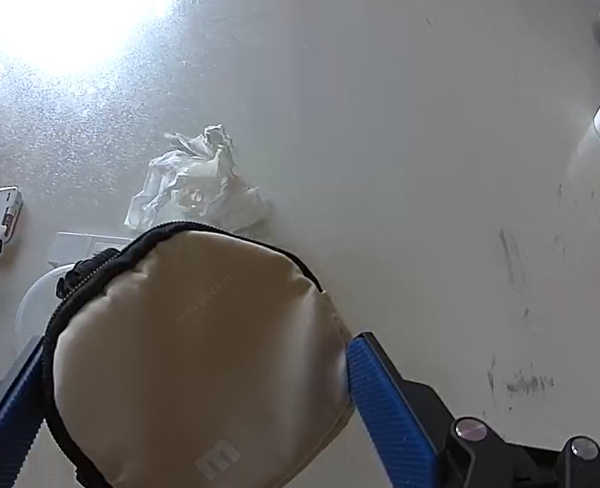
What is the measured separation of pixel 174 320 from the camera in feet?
0.342

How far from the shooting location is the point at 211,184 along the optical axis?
0.200 meters

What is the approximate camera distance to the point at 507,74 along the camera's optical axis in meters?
0.284

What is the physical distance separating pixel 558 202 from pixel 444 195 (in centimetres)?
7.8

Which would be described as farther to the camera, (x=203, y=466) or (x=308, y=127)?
(x=308, y=127)

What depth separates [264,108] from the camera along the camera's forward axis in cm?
26.8

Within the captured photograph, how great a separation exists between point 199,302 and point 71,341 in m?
0.034

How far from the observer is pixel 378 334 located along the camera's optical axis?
20.2 centimetres

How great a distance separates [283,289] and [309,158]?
141 millimetres

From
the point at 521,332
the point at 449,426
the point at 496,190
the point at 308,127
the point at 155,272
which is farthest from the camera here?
the point at 308,127

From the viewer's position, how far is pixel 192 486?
93mm

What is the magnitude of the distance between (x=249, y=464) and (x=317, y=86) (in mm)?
238

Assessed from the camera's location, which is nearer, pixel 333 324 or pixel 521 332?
pixel 333 324

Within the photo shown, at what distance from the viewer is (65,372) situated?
87mm

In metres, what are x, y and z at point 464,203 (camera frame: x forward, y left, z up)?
(0.234, -0.093, 0.021)

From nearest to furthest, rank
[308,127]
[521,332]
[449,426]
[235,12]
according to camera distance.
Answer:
[449,426] → [521,332] → [308,127] → [235,12]

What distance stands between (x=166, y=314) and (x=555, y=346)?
19.4 centimetres

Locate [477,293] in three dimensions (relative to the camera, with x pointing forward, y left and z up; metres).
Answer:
(0.210, -0.092, -0.025)

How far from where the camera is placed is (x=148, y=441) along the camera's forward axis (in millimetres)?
91

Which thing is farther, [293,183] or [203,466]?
[293,183]

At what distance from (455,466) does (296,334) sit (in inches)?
2.27

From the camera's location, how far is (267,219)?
231 millimetres

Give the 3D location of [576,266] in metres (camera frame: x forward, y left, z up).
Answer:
(0.215, -0.160, -0.014)
